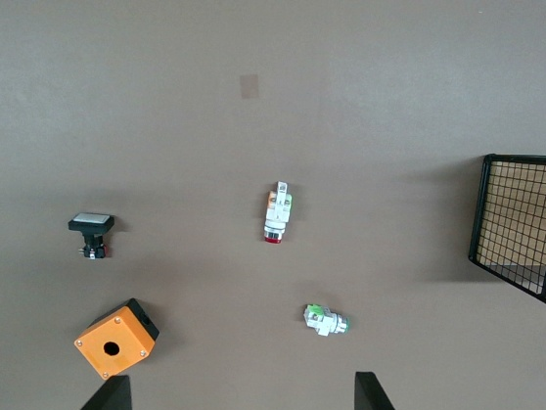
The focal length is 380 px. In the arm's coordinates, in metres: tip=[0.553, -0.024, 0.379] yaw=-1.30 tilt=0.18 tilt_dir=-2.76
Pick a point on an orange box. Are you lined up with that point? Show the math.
Orange box: at (121, 337)
Going straight down, the gripper lands at: (255, 211)
Offset right in the image ≈ -0.185 m
Offset up in the image ≈ -0.153 m
Image right, in the arm's axes = (cos(yaw), sin(yaw)) = (cos(-1.30), sin(-1.30)) = (0.267, -0.964)
Image up, in the arm's axes = (-sin(yaw), cos(yaw)) = (0.964, 0.267)
Move = offset right · image right + offset up · image up = -0.185 · (0.267, -0.964) + (-0.153) · (0.964, 0.267) = (-0.197, 0.137) m
New position = tip + move = (0.553, -0.024) + (-0.197, 0.137) = (0.356, 0.113) m
Distance to move = √((-0.197)² + 0.137²) = 0.240 m
Lined up (within 0.02 m)? 0.240 ≥ 0.02, so no
